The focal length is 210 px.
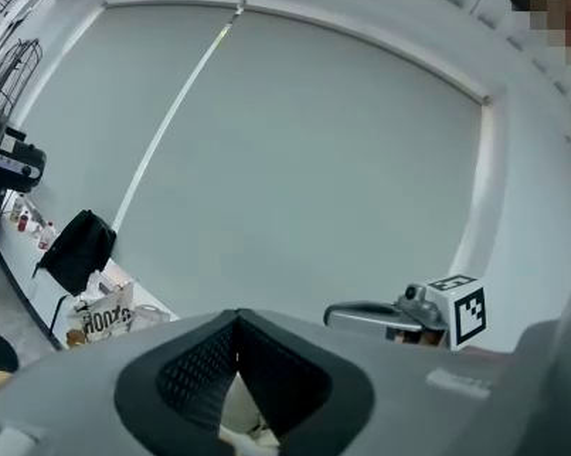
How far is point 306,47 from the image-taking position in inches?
41.63

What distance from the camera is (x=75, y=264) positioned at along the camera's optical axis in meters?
0.888

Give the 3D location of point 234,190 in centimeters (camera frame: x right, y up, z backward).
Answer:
(-26.2, 19.5, -107.0)

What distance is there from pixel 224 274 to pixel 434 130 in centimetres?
139.3

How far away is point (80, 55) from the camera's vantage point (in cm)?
104.9

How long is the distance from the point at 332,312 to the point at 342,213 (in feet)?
2.868

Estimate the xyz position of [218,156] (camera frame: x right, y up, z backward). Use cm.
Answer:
(-35.4, 38.9, -107.2)

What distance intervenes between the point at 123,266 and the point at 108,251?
0.143 meters

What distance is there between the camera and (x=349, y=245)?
1.060 metres

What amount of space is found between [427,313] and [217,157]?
110.5 centimetres

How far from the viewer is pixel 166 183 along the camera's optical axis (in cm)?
107.7

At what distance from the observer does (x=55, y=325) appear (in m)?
0.789

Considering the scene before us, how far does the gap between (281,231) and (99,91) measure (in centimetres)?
176.3

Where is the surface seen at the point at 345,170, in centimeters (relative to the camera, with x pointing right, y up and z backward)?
(30.6, 28.4, -106.1)

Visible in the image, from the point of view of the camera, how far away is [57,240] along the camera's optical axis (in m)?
0.854

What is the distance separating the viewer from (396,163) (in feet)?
3.470

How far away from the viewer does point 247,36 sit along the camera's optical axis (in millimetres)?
1063

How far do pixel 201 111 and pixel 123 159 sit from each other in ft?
2.006
